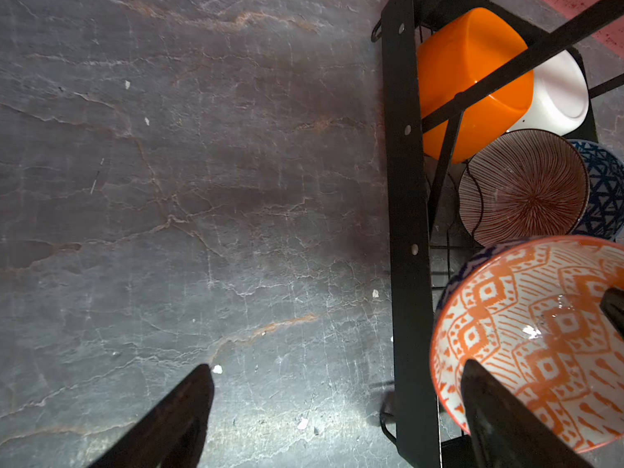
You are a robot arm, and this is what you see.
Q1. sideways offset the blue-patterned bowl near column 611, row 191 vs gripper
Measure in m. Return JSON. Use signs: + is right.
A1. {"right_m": 0.280}

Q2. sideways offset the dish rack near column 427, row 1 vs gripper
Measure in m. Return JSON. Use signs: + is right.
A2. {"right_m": 0.077}

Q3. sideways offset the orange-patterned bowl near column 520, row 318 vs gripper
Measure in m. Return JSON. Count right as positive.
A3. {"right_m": 0.120}

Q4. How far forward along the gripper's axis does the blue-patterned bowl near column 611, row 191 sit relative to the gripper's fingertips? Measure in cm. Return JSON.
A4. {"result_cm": 20.2}

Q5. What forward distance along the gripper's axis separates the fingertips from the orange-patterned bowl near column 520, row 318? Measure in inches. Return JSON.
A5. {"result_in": 2.8}

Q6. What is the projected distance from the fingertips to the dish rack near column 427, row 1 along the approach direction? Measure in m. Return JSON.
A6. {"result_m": 0.226}

